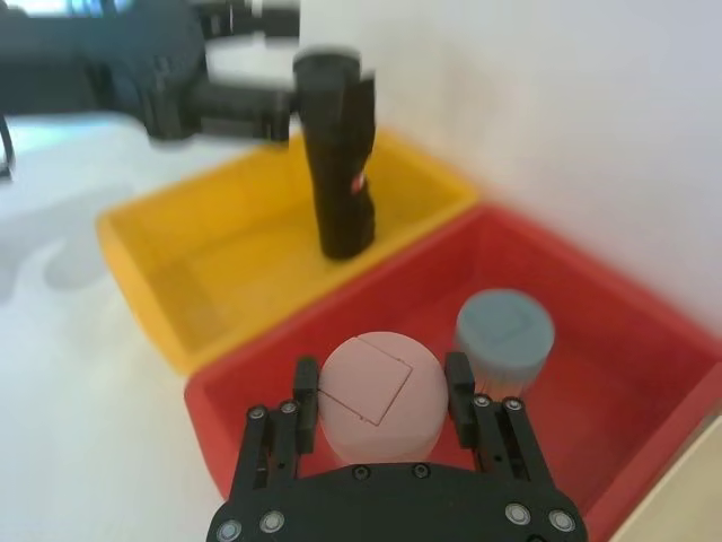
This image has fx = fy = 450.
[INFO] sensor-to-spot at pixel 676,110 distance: 24.5 cm
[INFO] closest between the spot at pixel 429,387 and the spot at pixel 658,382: the spot at pixel 429,387
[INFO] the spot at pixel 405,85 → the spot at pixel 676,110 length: 21.8 cm
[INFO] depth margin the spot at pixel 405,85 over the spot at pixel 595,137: 10.4 cm
